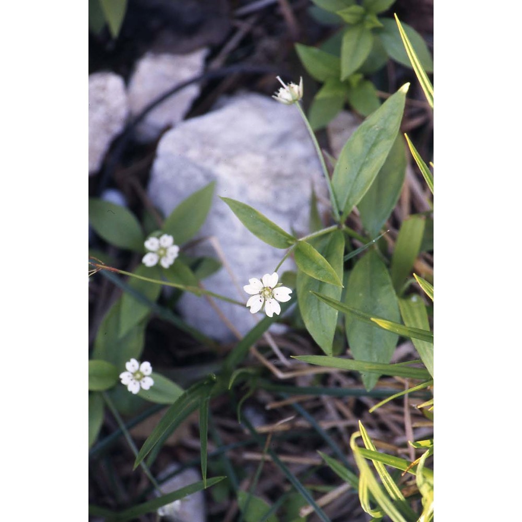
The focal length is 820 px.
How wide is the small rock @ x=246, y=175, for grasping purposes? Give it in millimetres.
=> About 61 millimetres
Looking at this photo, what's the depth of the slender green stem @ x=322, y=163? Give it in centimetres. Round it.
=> About 22 centimetres
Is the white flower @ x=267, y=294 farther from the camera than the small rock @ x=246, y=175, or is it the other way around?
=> The small rock
